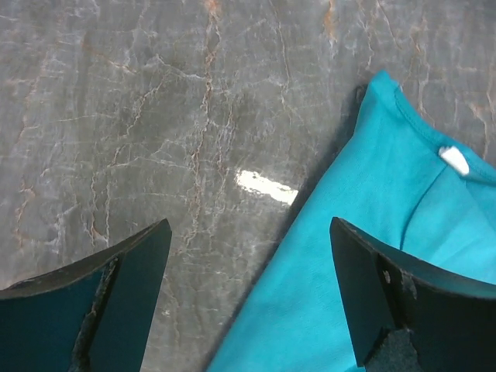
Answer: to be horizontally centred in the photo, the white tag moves left.
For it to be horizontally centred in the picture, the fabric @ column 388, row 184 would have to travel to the left.
